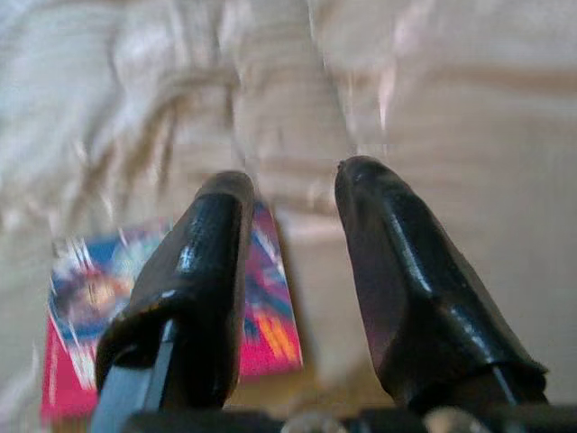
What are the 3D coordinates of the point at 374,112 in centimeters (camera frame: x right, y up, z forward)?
(7.4, 8.4, 29.7)

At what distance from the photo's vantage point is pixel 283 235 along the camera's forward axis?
0.331 meters

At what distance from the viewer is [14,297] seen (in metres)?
0.330

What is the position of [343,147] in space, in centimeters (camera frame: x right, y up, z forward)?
(5.7, 6.4, 34.5)

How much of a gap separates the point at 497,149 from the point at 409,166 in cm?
5.7

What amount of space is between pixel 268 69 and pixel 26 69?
0.326 m

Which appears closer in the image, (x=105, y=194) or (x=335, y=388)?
(x=335, y=388)

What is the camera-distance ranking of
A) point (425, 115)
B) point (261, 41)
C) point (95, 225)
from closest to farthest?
1. point (425, 115)
2. point (95, 225)
3. point (261, 41)

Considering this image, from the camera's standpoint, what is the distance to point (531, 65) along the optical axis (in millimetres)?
261

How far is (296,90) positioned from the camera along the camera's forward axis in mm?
421

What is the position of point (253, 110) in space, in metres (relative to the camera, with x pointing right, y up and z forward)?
(-0.037, 0.120, 0.416)

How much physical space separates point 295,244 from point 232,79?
240mm

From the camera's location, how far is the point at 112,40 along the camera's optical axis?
1.626ft

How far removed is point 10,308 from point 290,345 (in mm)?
257

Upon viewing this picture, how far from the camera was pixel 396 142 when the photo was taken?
0.277m

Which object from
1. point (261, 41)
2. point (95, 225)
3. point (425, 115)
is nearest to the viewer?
point (425, 115)

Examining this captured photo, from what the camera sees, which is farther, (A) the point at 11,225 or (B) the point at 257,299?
(A) the point at 11,225

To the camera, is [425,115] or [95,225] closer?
[425,115]

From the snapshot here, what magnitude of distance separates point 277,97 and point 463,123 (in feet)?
0.746

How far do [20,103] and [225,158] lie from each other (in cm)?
28.8

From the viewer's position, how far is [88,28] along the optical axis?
50.9 centimetres

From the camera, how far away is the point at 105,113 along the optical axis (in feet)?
1.407

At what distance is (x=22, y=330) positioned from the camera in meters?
0.315
